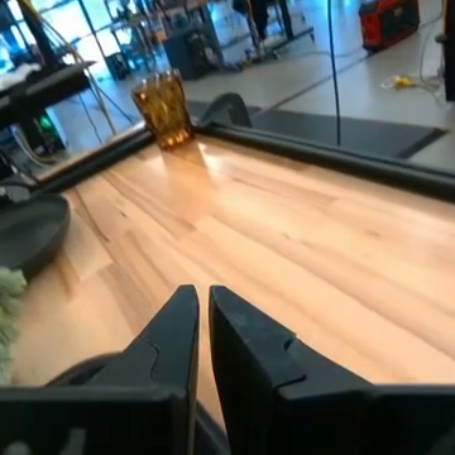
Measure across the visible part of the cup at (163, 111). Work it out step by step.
Real size ≈ 7.5 cm
Edge pixels: (143, 118), (185, 104)
Apparent size = √((185 - 143)² + (118 - 104)²) = 44 px
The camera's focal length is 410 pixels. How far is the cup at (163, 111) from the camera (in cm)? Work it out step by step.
Distance = focal length · real size / apparent size = 410 · 7.5 / 44 = 69.9 cm
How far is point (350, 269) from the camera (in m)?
0.325
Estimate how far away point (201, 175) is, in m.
0.575
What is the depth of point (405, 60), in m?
3.336
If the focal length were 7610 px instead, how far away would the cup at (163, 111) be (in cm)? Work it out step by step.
Distance = focal length · real size / apparent size = 7610 · 7.5 / 44 = 1297.2 cm
